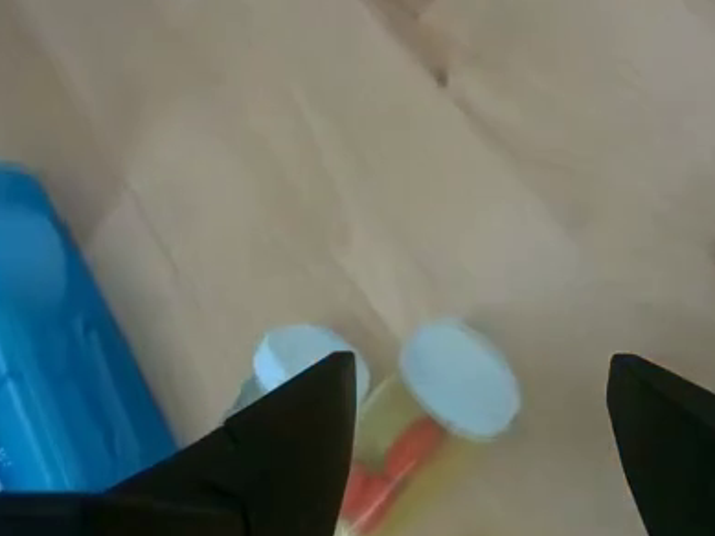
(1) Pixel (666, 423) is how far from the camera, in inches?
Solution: 3.1 inches.
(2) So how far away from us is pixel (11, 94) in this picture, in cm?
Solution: 30.1 centimetres.
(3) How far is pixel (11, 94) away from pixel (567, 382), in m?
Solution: 0.287 metres.
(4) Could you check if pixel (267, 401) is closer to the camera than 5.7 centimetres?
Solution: Nope.
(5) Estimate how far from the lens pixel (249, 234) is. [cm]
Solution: 21.7 centimetres.
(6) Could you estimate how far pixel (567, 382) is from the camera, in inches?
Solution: 6.1 inches.
